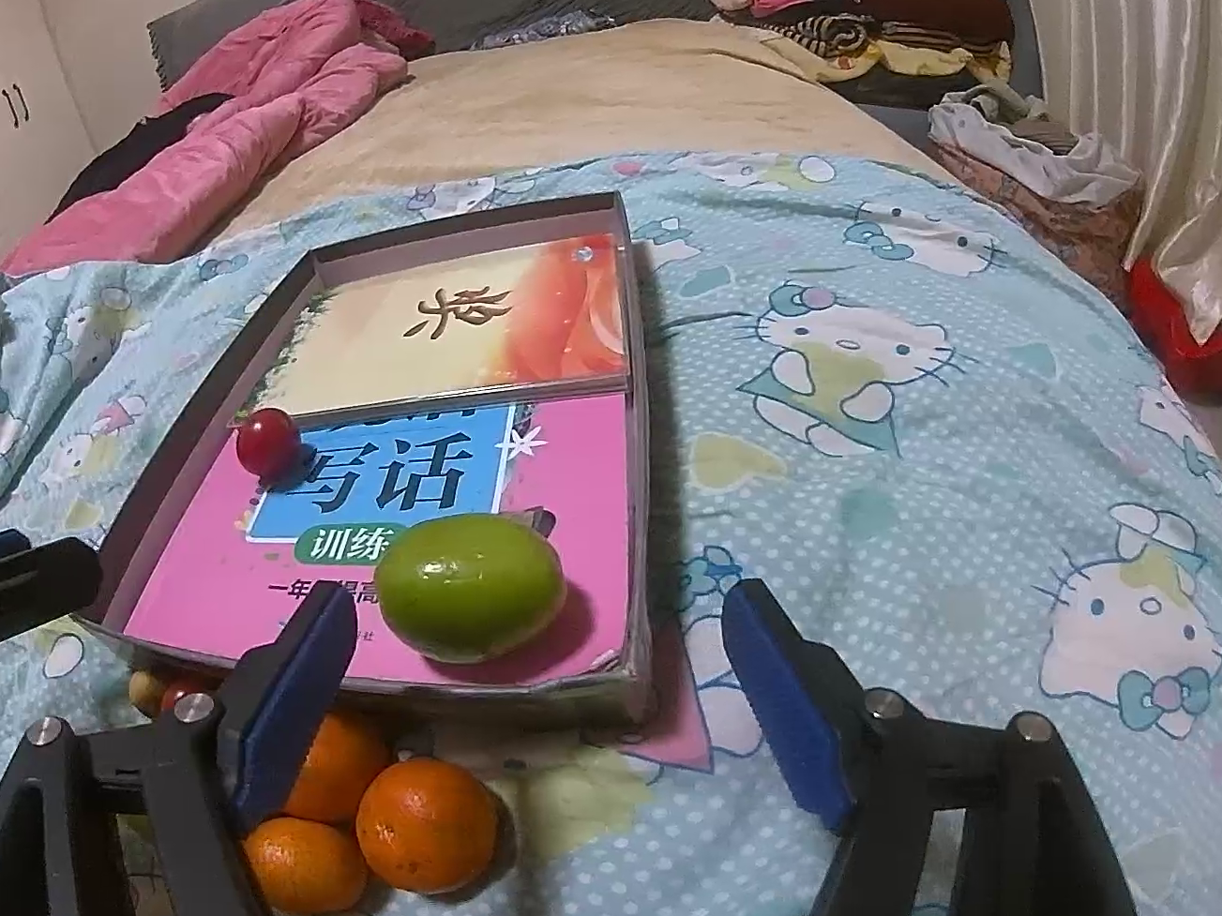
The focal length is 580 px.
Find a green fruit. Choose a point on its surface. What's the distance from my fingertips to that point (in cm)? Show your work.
Where the fingertips would meet: pixel (548, 591), depth ~ 12.9 cm
Green fruit: pixel (468, 589), depth ~ 14.6 cm
Forward = object depth - fingertip depth = 14.6 - 12.9 = 1.7 cm
Right of the fingertips ~ -2.1 cm
Down from the fingertips ~ 0.4 cm
Straight-line distance = sqrt(forward**2 + right**2 + down**2) = sqrt(1.7**2 + (-2.1)**2 + 0.4**2) = 2.7 cm
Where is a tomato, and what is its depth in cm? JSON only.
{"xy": [269, 439], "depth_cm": 23.1}
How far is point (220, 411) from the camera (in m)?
0.280
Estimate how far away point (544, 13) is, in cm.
151.9
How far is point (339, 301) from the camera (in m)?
0.347
